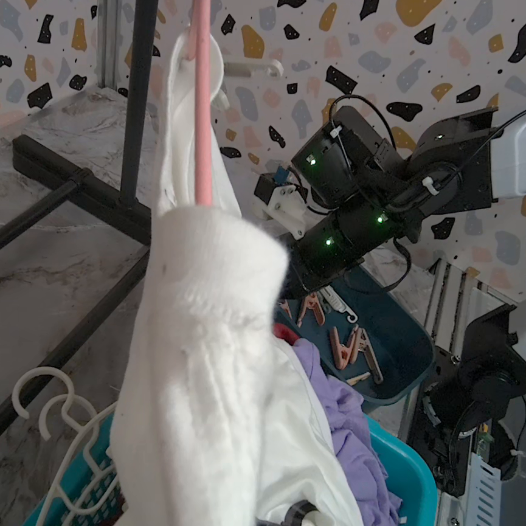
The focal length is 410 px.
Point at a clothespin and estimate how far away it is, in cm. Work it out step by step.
Pixel: (365, 341)
Edges: (358, 328), (378, 383)
Size in the image = sqrt((378 - 358)^2 + (383 - 328)^2) = 59 px
Physical size ≈ 7.5 cm
Distance from the camera = focal length * physical size / size in the image = 410 * 7.5 / 59 = 52.1 cm
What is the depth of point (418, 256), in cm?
75.6
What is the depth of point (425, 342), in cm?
53.3
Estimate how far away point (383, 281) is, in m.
0.679
